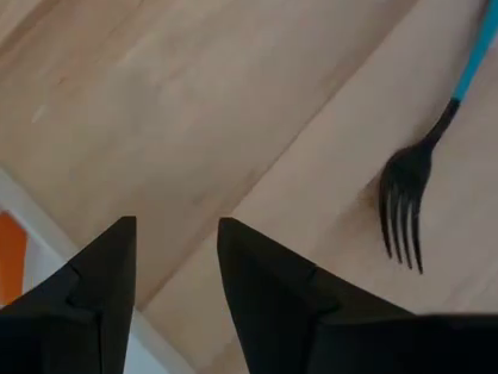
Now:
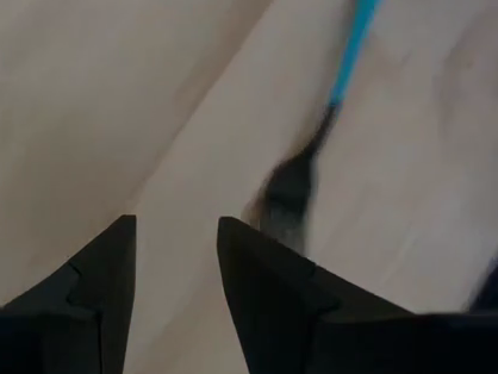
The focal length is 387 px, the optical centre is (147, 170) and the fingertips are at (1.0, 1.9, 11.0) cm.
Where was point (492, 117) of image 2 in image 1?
out of view
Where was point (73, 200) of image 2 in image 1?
[224, 158]
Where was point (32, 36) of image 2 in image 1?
[219, 29]
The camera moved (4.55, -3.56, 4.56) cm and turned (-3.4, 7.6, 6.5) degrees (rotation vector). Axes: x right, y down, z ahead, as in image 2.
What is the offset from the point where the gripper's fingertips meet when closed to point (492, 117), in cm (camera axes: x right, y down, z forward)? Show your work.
Match in image 1: out of view, so can't triangulate
Estimated depth ≈ 20.8 cm
Right of the camera ≈ 18.8 cm
Down from the camera ≈ -2.9 cm
Offset = (right, down, depth) - fingertips = (18.8, -2.9, 20.8) - (1.0, 1.9, 11.0) = (17.8, -4.8, 9.8) cm
Would closing now pinch that exact spot? no
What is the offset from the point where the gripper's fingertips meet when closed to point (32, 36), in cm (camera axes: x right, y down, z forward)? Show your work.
Match in image 1: (219, 29)
Lens distortion: small
With the camera's turn undone = (219, 29) rotated by (3.4, -7.6, -6.5) degrees = (150, 0)
Shift in x = 150 - 32 = 118 px
Pixels from centre = 150 - 147 = 3 px
Depth = (focal length × move right - pixels from centre × move ahead) / shift = (387 × 4.55 - 3 × 4.56) / 118 = (1760.85 - 13.68) / 118 = 1747.17 / 118 = 14.8 cm
Right of the camera = (x - centre x) × depth / focal length = (32 - 147) × 14.8 / 387 = -4.4 cm
Down from the camera = (y - centre y) × depth / focal length = (36 - 170) × 14.8 / 387 = -5.1 cm
Offset = (right, down, depth) - fingertips = (-4.4, -5.1, 14.8) - (1.0, 1.9, 11.0) = (-5.4, -7.0, 3.8) cm
Would closing now pinch that exact spot? no
